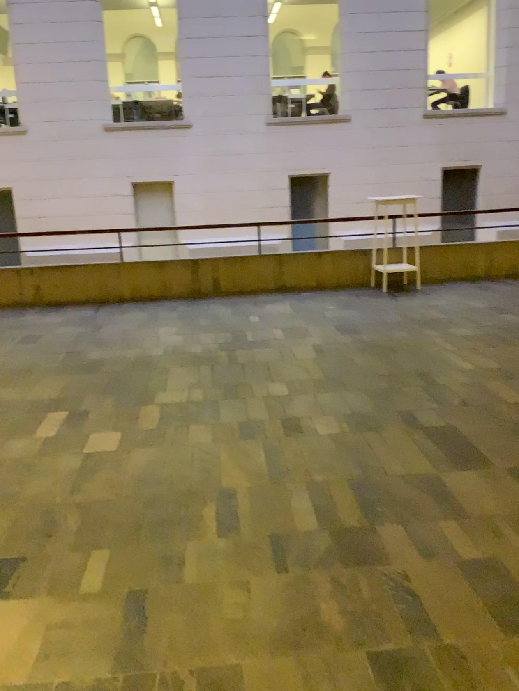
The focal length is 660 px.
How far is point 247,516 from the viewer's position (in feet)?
9.79

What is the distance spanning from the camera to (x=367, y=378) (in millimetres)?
4869

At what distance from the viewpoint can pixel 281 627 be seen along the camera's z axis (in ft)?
7.38

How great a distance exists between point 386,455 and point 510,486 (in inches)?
25.6

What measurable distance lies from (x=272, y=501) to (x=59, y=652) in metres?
1.21

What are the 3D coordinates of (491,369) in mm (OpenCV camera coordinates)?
(1766, 181, 5005)

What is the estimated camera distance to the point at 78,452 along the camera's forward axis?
3772 mm

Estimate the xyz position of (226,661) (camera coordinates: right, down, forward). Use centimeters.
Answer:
(-10, 100, 210)

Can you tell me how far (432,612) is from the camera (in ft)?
7.49

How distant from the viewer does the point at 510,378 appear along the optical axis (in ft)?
15.7

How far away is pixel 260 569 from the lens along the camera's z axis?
8.49 feet

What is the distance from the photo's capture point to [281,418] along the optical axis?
4.18 meters

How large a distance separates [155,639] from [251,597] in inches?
15.0

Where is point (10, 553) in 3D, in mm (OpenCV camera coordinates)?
(-1039, 871, 2765)

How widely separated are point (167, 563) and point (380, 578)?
84cm

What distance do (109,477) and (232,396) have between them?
52.7 inches

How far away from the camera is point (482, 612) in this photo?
228 centimetres
